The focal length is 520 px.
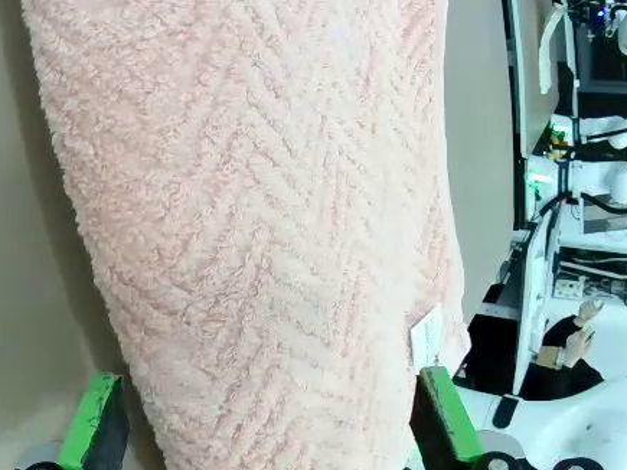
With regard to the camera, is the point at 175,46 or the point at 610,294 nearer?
the point at 175,46

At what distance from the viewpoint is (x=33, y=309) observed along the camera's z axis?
0.13 m

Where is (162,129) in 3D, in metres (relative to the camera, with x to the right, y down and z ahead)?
(-0.035, -0.025, 0.116)

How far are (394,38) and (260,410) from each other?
14.2cm

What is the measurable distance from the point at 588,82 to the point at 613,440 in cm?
393.9

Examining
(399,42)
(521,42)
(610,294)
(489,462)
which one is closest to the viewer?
(489,462)

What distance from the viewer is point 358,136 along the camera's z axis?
0.567 ft

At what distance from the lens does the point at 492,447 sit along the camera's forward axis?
0.11 m

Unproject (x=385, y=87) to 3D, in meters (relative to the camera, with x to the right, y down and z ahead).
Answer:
(0.027, -0.055, 0.188)

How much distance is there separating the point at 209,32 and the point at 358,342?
0.11 meters

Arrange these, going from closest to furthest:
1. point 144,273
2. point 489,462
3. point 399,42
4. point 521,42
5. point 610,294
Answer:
point 489,462, point 144,273, point 399,42, point 521,42, point 610,294

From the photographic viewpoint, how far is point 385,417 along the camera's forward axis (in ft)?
0.65

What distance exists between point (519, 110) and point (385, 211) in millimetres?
1365

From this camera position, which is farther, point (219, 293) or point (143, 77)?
point (219, 293)

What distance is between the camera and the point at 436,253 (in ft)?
0.82

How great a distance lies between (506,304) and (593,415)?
1.28m

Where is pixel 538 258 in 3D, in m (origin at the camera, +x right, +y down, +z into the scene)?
(0.779, 0.080, 1.696)

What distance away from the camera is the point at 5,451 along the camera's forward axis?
125mm

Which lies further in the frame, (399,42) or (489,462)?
(399,42)

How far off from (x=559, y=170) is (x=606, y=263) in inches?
111.63

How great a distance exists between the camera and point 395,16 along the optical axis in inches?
7.39

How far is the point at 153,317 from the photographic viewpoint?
13.1cm

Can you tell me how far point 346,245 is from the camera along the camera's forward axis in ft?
0.56
